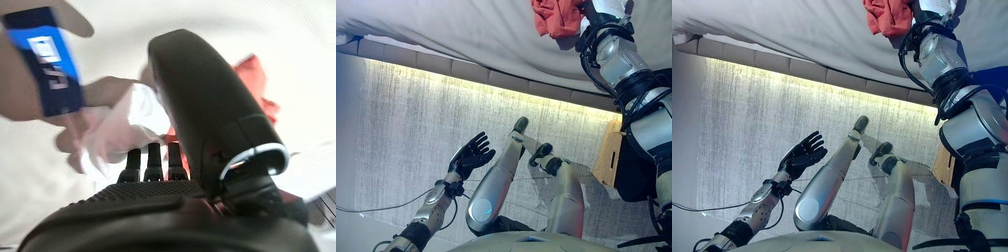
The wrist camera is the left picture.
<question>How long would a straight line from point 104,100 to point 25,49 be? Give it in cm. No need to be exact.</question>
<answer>9</answer>
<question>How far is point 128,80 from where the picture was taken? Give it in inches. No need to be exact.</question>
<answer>8</answer>
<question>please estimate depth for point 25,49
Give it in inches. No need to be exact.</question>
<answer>6</answer>
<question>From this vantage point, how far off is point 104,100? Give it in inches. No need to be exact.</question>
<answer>8</answer>
